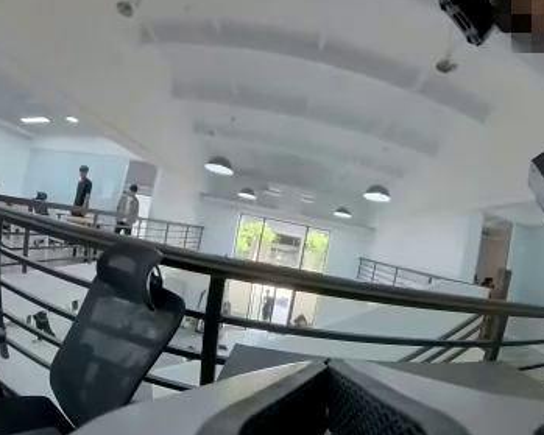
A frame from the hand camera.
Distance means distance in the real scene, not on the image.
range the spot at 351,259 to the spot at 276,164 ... 3.68 m
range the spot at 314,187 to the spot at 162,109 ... 4.57 m
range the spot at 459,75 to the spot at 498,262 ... 3.72 m
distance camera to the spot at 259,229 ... 7.22 m
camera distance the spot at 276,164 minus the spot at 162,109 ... 2.28 m
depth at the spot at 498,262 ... 3.34 m
